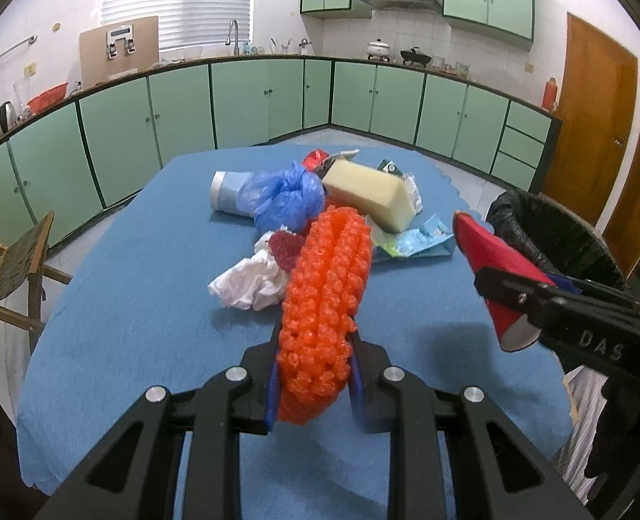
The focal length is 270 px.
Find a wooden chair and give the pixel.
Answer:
(5, 266)

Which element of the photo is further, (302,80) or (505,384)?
(302,80)

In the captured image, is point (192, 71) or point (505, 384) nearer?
point (505, 384)

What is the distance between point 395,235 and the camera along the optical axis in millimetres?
300

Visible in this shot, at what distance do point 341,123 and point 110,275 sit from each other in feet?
8.929

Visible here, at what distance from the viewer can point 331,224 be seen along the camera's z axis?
13.9cm

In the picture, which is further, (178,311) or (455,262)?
(455,262)

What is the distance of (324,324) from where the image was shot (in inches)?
3.88

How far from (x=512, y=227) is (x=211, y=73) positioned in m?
1.834

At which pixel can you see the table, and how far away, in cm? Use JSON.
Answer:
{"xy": [140, 305], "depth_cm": 21.4}

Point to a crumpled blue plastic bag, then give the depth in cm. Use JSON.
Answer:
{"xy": [288, 197], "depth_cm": 25.3}

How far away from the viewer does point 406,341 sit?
0.669ft

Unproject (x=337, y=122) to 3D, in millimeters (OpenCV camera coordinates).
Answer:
(189, -1435, 2533)

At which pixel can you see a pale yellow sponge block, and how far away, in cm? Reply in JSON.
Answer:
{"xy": [372, 192], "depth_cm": 26.0}

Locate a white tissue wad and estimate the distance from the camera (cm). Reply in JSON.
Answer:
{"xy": [248, 284], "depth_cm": 19.8}

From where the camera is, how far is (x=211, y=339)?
0.197 meters

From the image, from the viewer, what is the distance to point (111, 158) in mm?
1096

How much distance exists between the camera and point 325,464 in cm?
13.2

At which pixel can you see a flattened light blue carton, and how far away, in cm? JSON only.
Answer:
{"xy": [418, 242], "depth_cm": 28.8}

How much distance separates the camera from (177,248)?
0.277m

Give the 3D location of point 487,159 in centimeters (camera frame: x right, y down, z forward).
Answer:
(140.6, -84.2, 180.4)

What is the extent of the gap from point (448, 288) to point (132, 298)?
0.321m

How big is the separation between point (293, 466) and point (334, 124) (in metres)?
2.903
